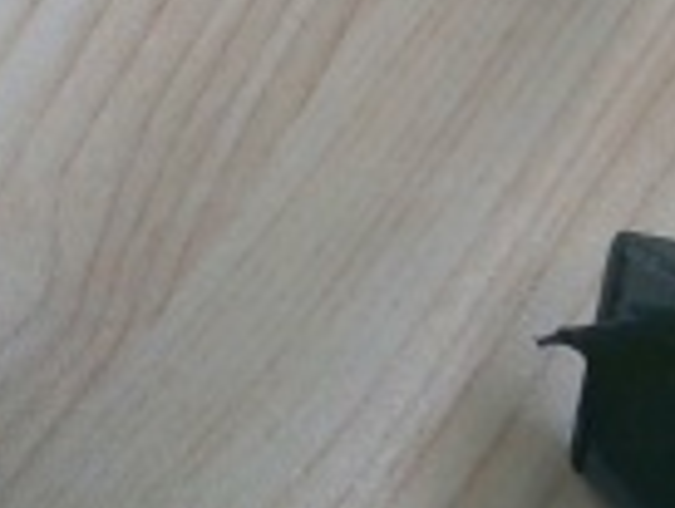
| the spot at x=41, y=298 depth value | 0.105 m |
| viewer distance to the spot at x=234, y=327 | 0.108 m |
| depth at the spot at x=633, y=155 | 0.128 m |
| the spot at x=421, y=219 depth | 0.118 m |
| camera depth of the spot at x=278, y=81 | 0.123 m |
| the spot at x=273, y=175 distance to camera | 0.117 m |
